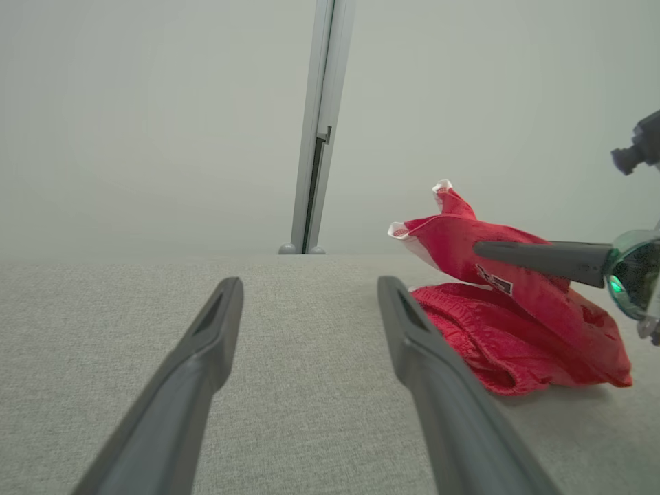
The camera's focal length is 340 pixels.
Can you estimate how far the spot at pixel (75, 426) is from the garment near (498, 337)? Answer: 0.297 metres.
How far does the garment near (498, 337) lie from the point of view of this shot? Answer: 0.265 metres.
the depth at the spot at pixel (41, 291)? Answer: 0.293 metres.
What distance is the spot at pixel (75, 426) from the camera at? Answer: 0.183 metres.
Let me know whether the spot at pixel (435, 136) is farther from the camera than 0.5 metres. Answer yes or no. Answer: Yes.
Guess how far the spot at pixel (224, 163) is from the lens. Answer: 0.654 metres.
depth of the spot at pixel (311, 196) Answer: 0.745 metres.
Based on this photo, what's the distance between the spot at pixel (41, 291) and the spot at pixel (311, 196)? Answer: 0.529 metres.
